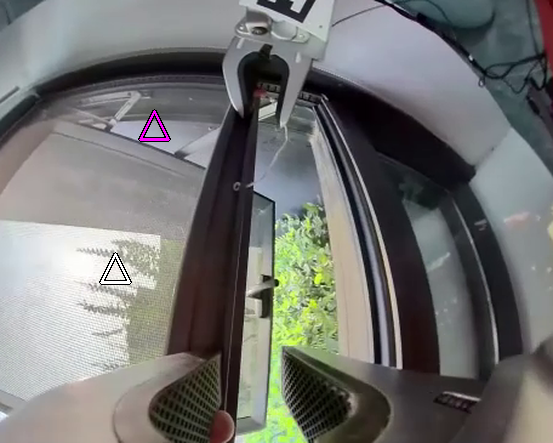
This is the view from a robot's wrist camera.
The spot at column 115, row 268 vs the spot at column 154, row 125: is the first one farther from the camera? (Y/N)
N
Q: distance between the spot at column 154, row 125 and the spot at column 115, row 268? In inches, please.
14.7 inches
